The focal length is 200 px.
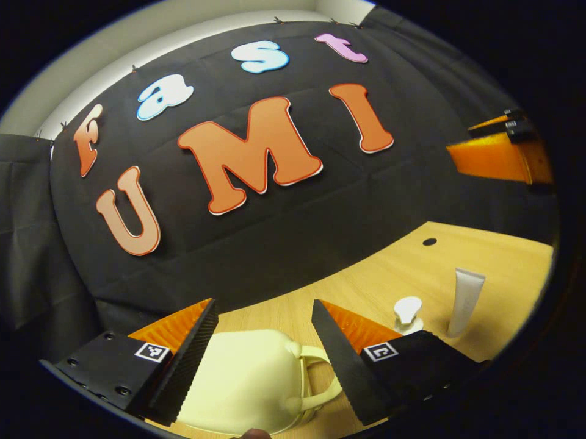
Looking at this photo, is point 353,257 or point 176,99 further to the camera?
point 353,257

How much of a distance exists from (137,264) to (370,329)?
2.448 ft

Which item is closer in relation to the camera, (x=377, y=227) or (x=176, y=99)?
(x=176, y=99)

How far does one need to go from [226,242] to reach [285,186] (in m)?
0.258

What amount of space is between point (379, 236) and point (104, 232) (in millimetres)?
1057

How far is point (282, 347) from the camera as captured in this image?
0.271m

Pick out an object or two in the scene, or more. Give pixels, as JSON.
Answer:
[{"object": "cream suitcase", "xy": [246, 385]}, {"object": "white tube", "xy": [466, 302]}, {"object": "wooden table", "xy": [361, 280]}, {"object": "white pump bottle", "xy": [408, 311]}]

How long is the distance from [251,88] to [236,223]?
1.623 feet

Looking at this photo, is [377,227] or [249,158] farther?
[377,227]

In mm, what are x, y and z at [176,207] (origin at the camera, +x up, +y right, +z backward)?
(42, -348, -509)

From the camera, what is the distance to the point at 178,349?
6.3 centimetres

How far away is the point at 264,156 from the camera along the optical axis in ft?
1.717

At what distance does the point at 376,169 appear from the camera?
2.160 feet

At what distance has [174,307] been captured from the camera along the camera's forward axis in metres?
0.572

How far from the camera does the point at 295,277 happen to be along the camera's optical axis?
63.7 cm

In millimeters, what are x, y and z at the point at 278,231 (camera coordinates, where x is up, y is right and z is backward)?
(-41, -44, -583)

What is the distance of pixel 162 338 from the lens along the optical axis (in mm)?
69

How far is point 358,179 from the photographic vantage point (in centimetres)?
64.4
